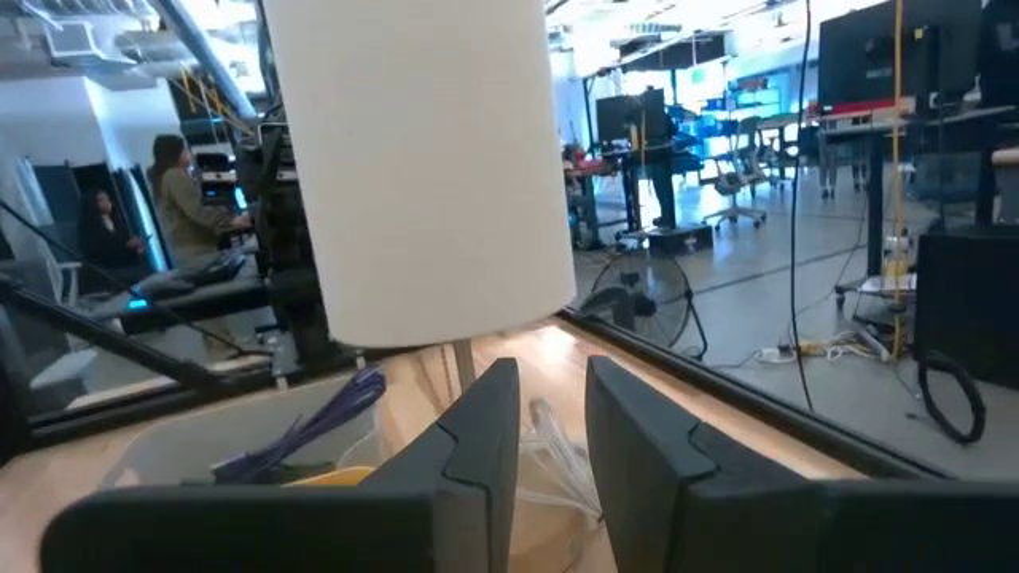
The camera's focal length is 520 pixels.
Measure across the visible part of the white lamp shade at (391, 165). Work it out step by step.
Physical size ≈ 14.0 cm
Opposite edges: (300, 177), (558, 145)
Size in the image = √((558 - 300)² + (177 - 145)²) = 260 px
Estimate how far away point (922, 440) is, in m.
1.745
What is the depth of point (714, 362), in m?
2.488
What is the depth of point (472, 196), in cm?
26.0
